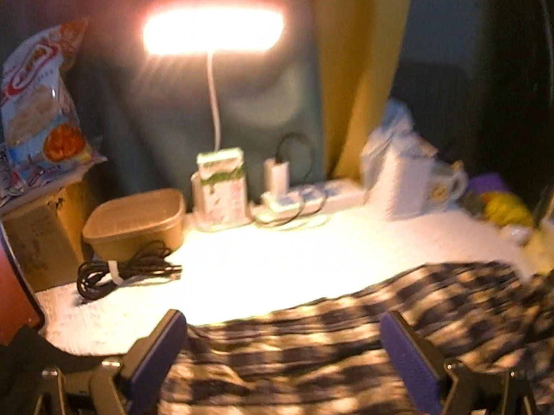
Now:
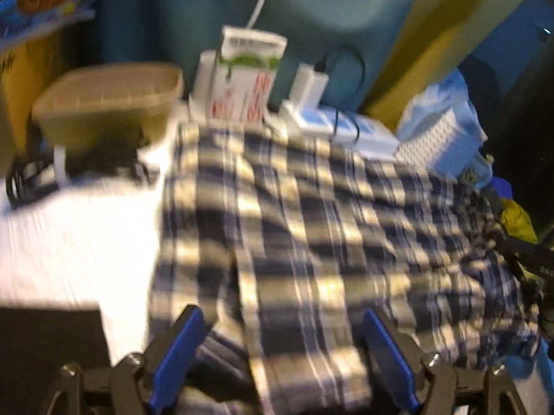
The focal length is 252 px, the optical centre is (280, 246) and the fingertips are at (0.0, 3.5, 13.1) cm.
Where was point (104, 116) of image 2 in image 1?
[135, 234]
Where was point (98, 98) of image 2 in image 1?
[128, 222]
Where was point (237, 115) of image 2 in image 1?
[228, 217]
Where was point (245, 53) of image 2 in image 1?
[217, 171]
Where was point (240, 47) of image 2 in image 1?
[212, 168]
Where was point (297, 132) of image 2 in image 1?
[275, 217]
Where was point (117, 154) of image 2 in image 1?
[150, 260]
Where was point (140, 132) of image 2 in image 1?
[163, 242]
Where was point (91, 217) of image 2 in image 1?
[142, 300]
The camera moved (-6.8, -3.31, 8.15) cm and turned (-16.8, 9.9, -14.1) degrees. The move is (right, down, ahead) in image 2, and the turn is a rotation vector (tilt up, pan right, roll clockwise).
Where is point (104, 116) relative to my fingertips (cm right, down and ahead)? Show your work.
Match in image 1: (135, 234)
Lens distortion: too large to triangulate
Depth by eye ~ 15.5 cm
Right of the camera ~ -15.2 cm
Down from the camera ~ -11.2 cm
From the fingertips = (right, down, depth) - fingertips = (-15.2, -11.2, 15.5) - (0.0, 3.5, 13.1) = (-15.2, -14.7, 2.4) cm
Between the fingers? no
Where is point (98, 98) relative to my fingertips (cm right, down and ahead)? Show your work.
Match in image 1: (128, 222)
Lens distortion: too large to triangulate
Depth by eye ~ 15.1 cm
Right of the camera ~ -16.3 cm
Down from the camera ~ -13.3 cm
From the fingertips = (right, down, depth) - fingertips = (-16.3, -13.3, 15.1) - (0.0, 3.5, 13.1) = (-16.3, -16.8, 2.0) cm
Between the fingers? no
